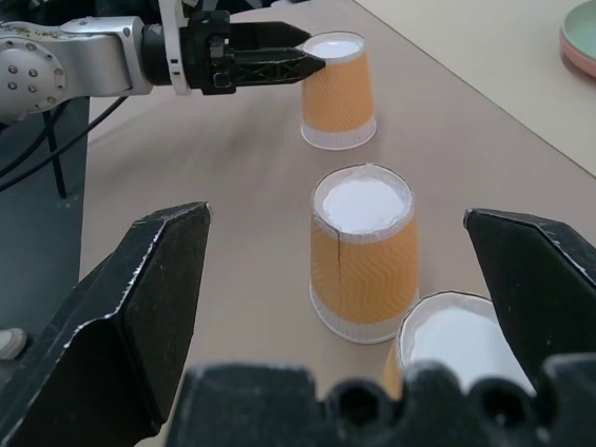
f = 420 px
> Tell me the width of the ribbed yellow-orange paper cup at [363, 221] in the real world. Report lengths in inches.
Roughly 2.2 inches.
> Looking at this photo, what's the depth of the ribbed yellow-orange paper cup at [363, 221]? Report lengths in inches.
8.2 inches, roughly.
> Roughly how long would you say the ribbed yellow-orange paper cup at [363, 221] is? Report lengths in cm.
Roughly 10.4 centimetres at its longest.
